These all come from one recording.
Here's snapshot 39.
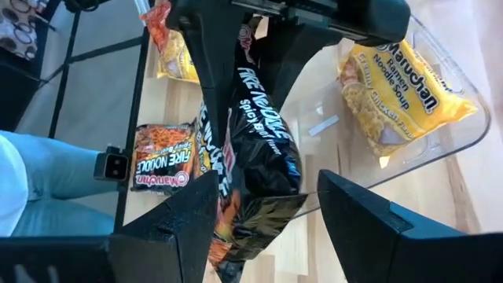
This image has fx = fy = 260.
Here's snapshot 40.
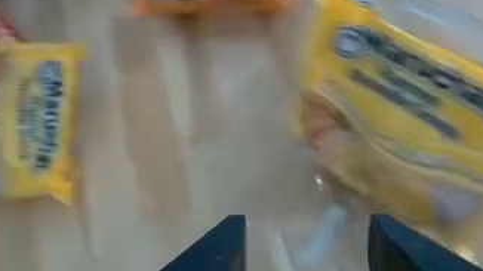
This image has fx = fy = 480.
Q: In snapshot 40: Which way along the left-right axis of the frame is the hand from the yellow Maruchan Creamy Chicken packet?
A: Right.
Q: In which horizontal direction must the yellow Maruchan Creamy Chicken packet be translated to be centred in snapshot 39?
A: Left.
